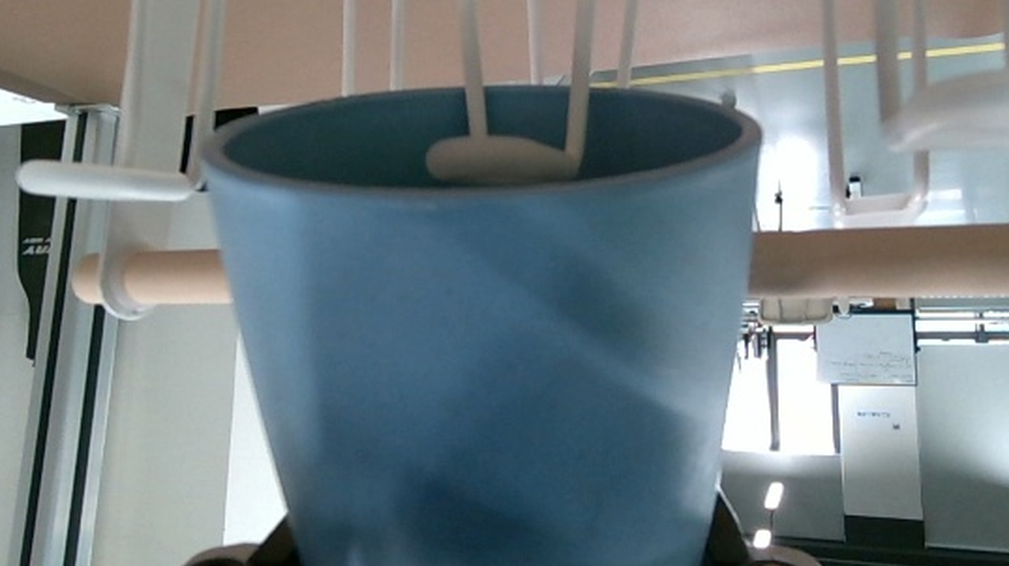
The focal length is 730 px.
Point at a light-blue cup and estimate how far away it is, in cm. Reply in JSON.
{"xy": [492, 368], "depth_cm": 8.9}
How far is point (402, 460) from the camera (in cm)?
9.4
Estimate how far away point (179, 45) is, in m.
0.161
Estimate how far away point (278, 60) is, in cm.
48.8
